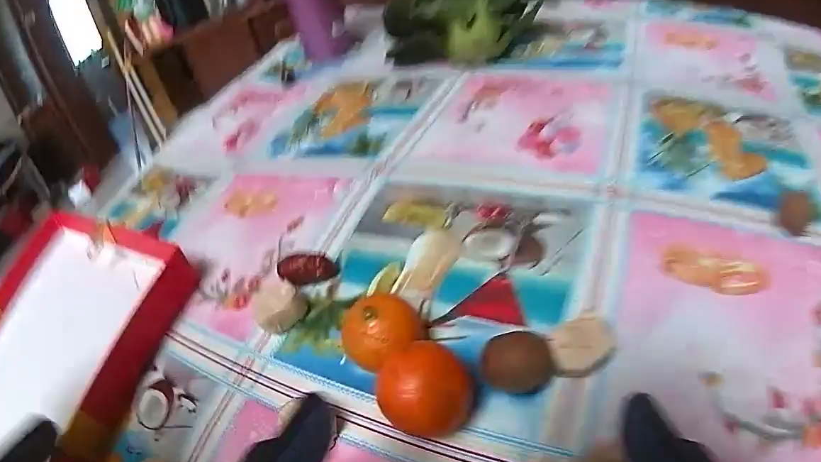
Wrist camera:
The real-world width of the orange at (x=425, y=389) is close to 3.5 cm.
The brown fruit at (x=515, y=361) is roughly 2.5 cm across.
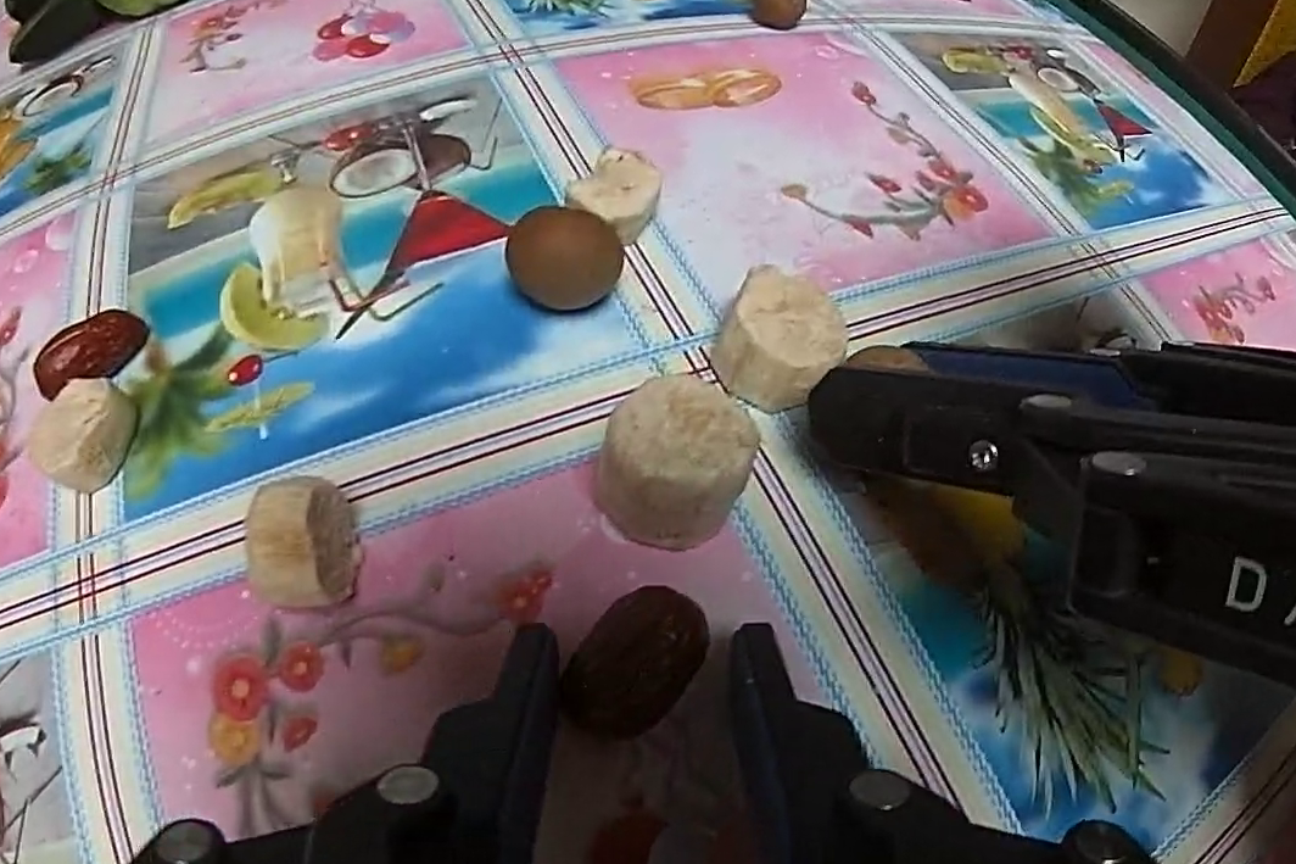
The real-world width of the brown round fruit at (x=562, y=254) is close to 2.6 cm.
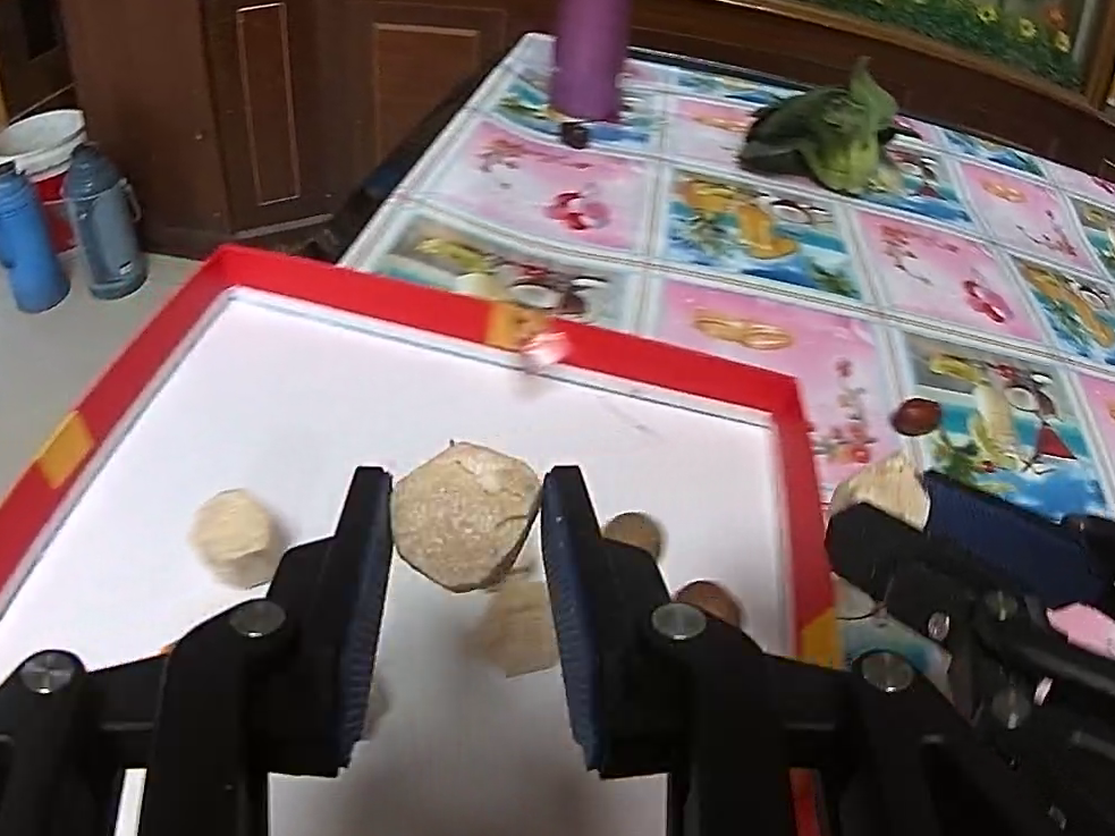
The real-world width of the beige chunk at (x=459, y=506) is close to 2.4 cm.
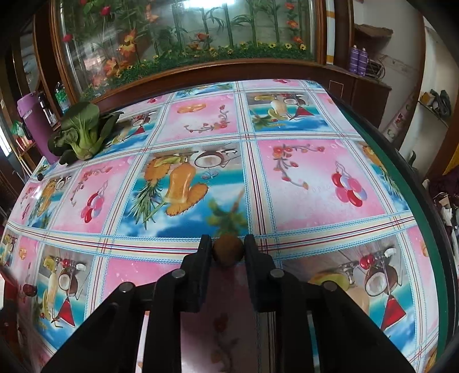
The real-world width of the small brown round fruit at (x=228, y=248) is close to 2.1 cm.
